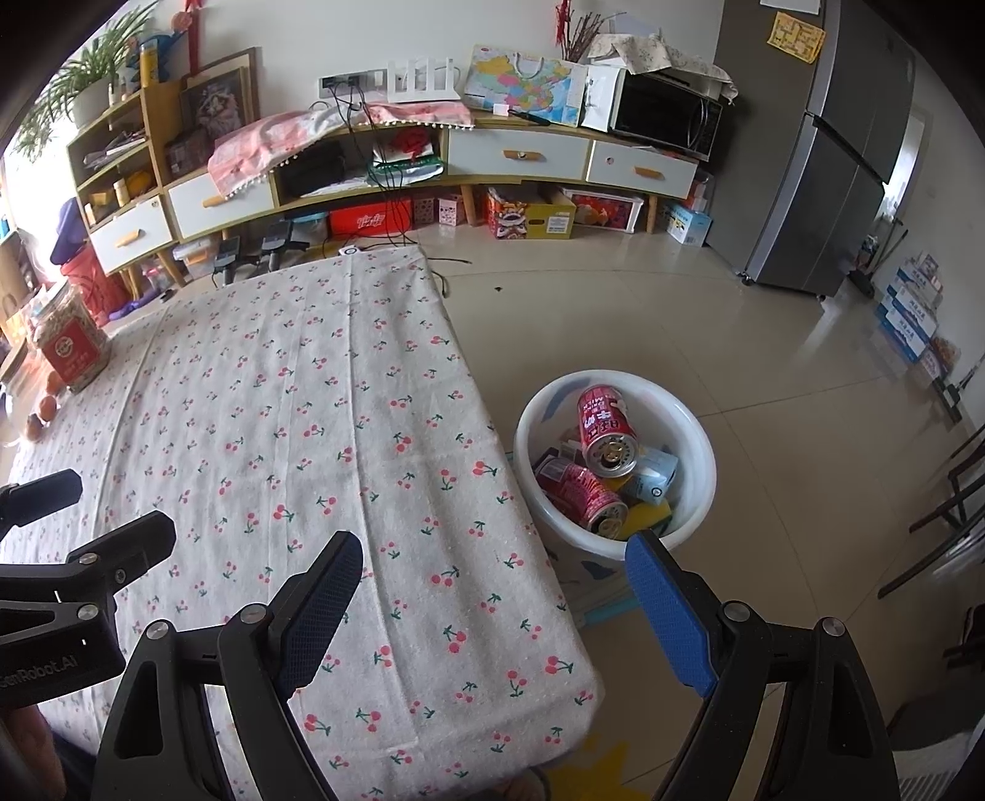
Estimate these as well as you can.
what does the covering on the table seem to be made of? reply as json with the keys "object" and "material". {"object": "table covering", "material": "fabric"}
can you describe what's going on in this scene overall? it's a home interior with a cloth-covered table in front and a low row of cabinets along the back wall. a bin with some rubbish in it stands on the shiny tiled floor, and a big fridge is over on the right. black gripper parts poke in from the bottom and left edges.
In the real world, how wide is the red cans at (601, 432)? 1.8 inches
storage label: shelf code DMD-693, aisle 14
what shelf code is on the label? DMD-693
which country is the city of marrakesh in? morocco
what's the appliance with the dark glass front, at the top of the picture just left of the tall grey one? a microwave
